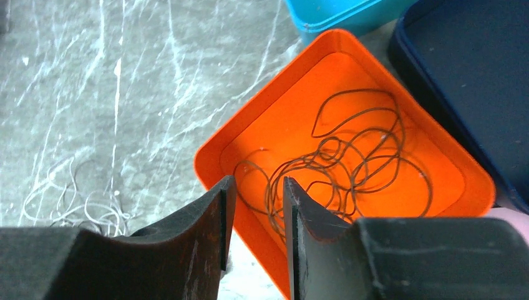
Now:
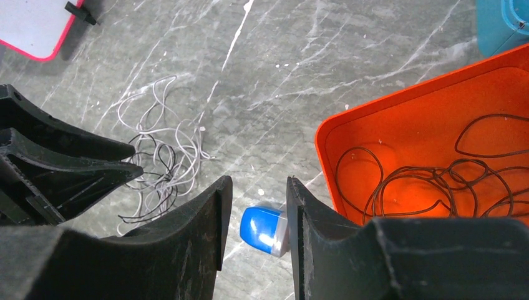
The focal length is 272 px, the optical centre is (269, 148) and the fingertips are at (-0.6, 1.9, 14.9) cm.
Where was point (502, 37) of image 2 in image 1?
[306, 37]
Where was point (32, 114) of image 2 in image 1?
out of view
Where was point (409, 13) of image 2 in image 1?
[245, 34]
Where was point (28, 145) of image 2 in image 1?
out of view
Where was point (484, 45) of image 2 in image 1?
[305, 43]
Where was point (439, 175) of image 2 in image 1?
[312, 159]
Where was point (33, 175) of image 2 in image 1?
out of view
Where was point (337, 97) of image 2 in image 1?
[216, 123]
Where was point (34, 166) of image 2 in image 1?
out of view
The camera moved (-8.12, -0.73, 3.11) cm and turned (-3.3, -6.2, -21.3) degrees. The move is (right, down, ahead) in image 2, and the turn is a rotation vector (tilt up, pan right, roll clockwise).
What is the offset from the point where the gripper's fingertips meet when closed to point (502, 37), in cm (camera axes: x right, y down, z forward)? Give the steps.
Same point in image 1: (306, 37)
Lens distortion: small
Corrected for the turn = (306, 37) rotated by (3.3, 6.2, 21.3) degrees = (380, 43)
Disparity in x = 380 − 502 = -122 px
Pixels from centre = 380 − 269 = 111 px
Depth = (focal length × move right − pixels from centre × move ahead) / disparity = (272 × (-8.12) − 111 × 3.11) / (-122) = (-2208.64 − 345.21) / (-122) = -2553.85 / (-122) = 20.9 cm
Right of the camera ≈ 18.2 cm
Down from the camera ≈ -8.7 cm
Offset = (right, down, depth) − fingertips = (18.2, -8.7, 20.9) − (-0.6, 1.9, 14.9) = (18.8, -10.6, 6.0) cm
Between the fingers? no
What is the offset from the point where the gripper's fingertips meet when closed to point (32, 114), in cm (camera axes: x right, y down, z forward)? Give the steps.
Same point in image 1: out of view, so can't triangulate
Estimated depth ≈ 21.7 cm
Right of the camera ≈ -19.2 cm
Down from the camera ≈ -2.7 cm
Offset = (right, down, depth) − fingertips = (-19.2, -2.7, 21.7) − (-0.6, 1.9, 14.9) = (-18.6, -4.6, 6.8) cm
Between the fingers? no
